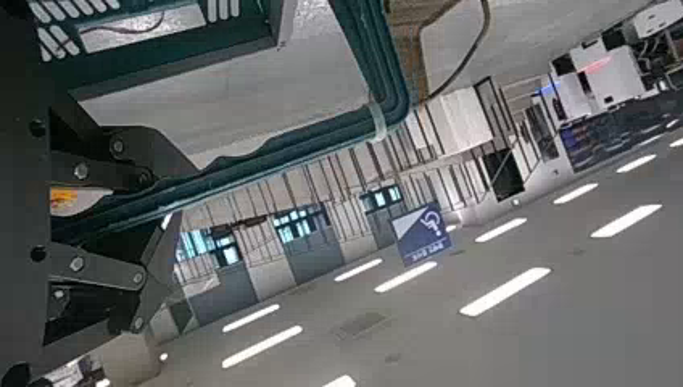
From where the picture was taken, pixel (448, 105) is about 474.7 centimeters away.
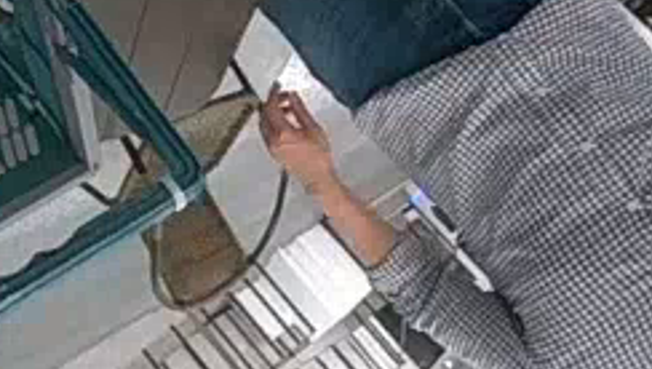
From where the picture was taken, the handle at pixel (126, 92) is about 27.9 centimeters away.
